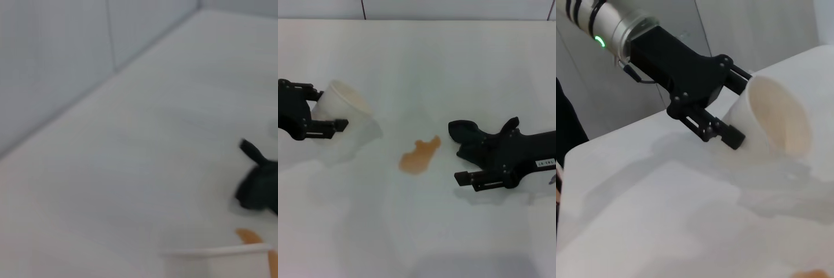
Relative to the camera, the surface at x=770, y=61 sits at a depth of 1.46 m.
Of the surface at x=724, y=21 and the surface at x=574, y=262, the one with the larger depth is the surface at x=724, y=21.
Along the optical axis, the surface at x=680, y=23 is offset behind the surface at x=753, y=236 by 1.62 m.
The surface at x=792, y=186 lies at roughly 0.42 m from the camera.
